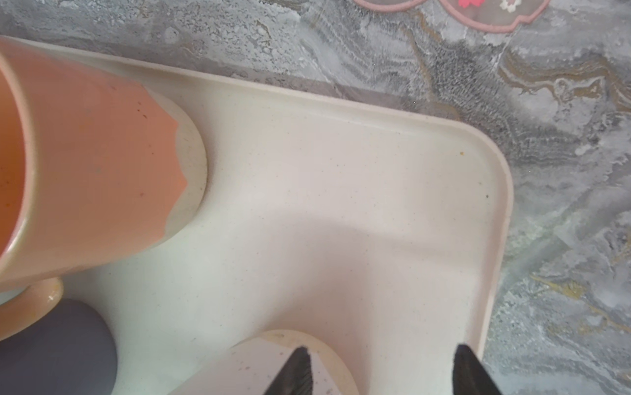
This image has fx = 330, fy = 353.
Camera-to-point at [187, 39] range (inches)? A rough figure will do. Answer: 9 inches.
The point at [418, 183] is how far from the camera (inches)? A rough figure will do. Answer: 7 inches.
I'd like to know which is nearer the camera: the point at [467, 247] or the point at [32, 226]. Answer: The point at [32, 226].
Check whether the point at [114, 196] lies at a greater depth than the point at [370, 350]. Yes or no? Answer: No.
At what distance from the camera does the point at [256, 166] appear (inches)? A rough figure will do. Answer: 8 inches.
